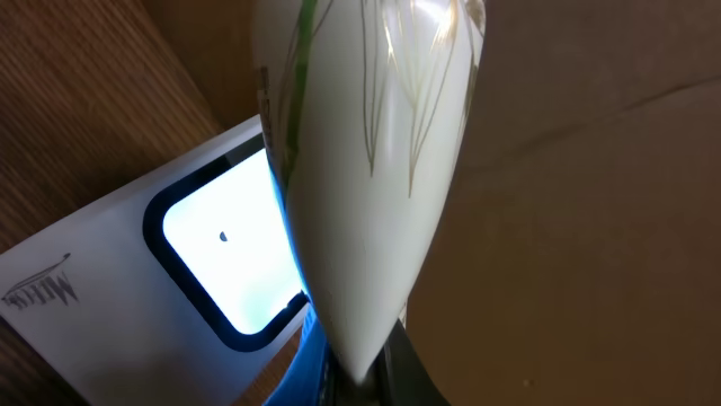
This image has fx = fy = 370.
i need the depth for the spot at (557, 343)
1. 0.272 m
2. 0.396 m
1
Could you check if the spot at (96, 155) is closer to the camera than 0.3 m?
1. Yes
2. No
1
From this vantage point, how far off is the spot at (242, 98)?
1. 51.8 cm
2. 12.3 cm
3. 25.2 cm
3
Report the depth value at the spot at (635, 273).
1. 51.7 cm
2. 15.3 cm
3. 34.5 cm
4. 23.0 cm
4
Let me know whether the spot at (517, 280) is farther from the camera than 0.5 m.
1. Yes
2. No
2
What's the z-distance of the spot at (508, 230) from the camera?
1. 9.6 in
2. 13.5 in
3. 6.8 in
1
